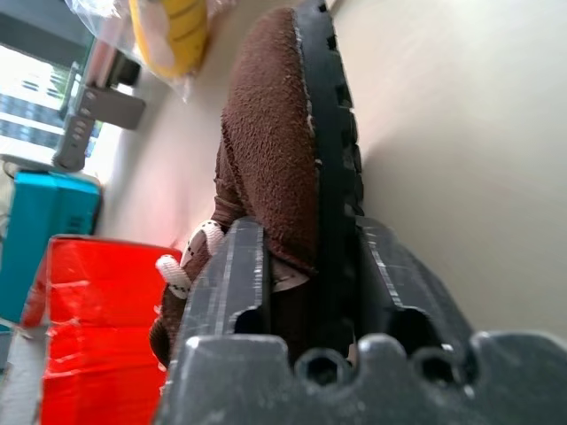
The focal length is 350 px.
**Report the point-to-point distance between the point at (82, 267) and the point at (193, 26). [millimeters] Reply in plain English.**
approx 176 millimeters

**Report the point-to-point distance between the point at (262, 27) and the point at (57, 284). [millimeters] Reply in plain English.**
approx 186 millimeters

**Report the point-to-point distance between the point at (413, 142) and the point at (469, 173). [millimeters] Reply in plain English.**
approx 24 millimeters

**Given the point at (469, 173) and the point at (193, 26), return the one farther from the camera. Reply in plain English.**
The point at (193, 26) is deeper.

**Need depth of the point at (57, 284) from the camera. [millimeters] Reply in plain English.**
About 200 millimeters from the camera.

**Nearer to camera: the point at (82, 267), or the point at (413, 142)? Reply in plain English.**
the point at (413, 142)

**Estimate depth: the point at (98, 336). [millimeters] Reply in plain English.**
Estimated at 187 millimeters.

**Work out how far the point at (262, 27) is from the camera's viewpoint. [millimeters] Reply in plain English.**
About 100 millimeters from the camera.

